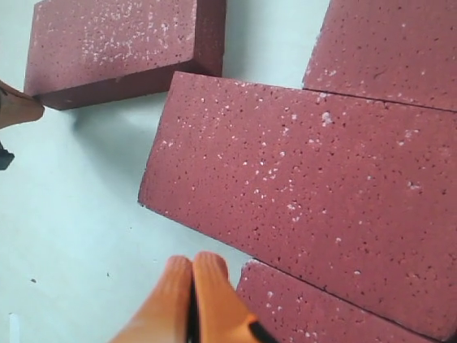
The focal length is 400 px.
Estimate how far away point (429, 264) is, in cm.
21.3
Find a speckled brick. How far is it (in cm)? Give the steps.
Location: (333, 187)
Edges: (295, 275), (323, 94)
Size in the image = √((323 - 295)² + (275 - 94)²) = 183 px
Physical size ≈ 11.7 cm
Depth = focal length · physical size / size in the image = 400 · 11.7 / 183 = 25.6 cm
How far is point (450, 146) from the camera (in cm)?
21.6
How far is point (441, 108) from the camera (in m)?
0.222
